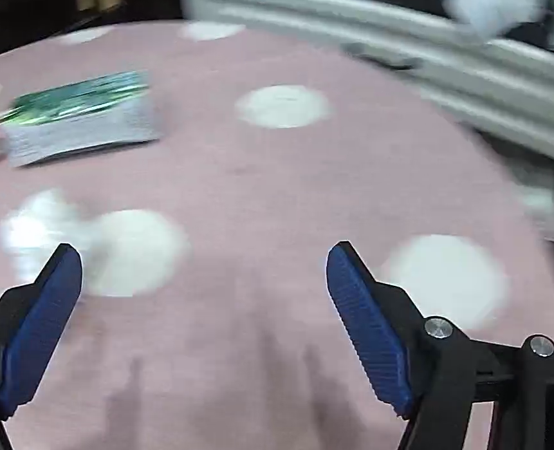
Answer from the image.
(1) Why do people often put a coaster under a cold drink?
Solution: A coaster keeps moisture from the glass from marking the table.
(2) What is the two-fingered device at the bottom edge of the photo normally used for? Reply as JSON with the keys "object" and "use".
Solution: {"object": "gripper", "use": "grasping and holding things"}
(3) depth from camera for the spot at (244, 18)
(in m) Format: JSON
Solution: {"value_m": 0.608}
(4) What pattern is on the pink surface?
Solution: Large white polka dots
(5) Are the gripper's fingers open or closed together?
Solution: The gripper's fingers are open, with a gap between them.
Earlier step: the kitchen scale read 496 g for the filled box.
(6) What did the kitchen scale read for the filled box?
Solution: 496 g
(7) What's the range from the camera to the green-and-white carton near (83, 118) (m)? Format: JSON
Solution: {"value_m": 0.254}
